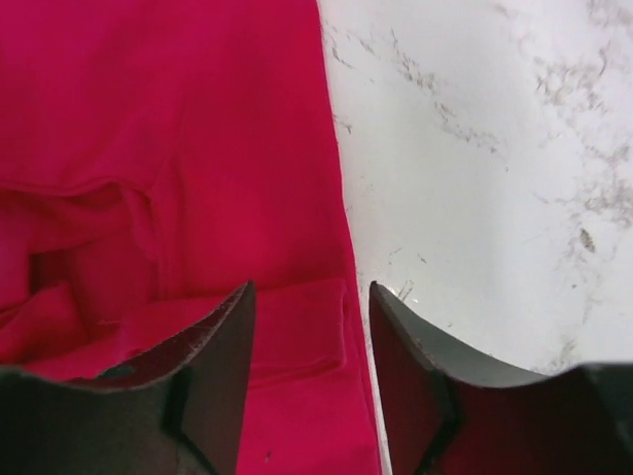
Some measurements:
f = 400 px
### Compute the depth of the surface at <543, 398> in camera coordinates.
Looks like 41 mm.

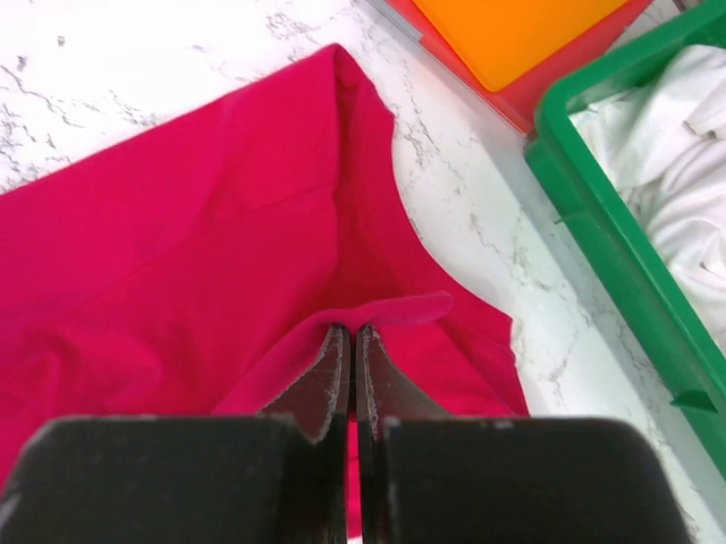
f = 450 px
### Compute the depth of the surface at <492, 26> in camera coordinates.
Looks like 265 mm.

